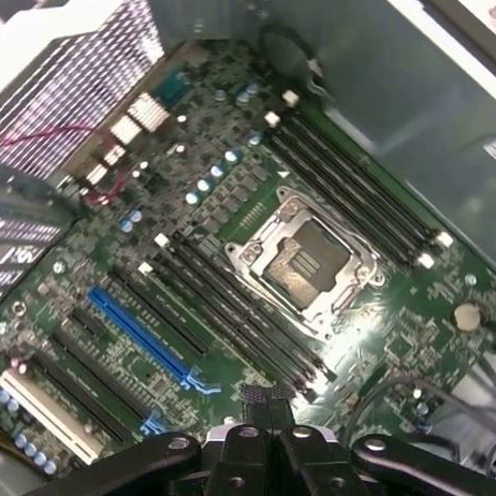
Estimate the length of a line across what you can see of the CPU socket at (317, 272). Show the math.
Actual span: about 8.4 cm
Edge pixels: (262, 226), (351, 301)
Apparent span = sqrt((351 - 262)^2 + (301 - 226)^2) = 116 px
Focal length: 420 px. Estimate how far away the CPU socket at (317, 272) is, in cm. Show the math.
Distance from the camera = focal length * actual span / apparent span = 420 * 8.4 / 116 = 30.4 cm
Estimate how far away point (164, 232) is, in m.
0.291
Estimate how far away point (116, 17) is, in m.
0.203
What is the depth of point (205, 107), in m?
0.310
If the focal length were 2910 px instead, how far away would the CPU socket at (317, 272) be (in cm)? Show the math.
Distance from the camera = focal length * actual span / apparent span = 2910 * 8.4 / 116 = 210.7 cm
